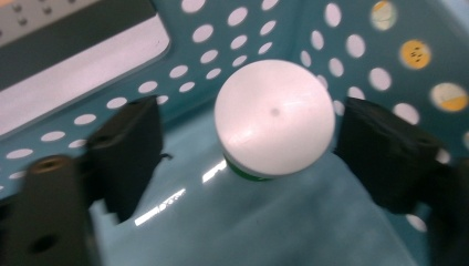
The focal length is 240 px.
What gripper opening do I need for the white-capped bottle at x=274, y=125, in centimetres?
Roughly 4 centimetres.

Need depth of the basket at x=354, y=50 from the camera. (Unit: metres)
Roughly 0.09 metres.

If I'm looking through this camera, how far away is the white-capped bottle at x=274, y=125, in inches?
Roughly 3 inches.

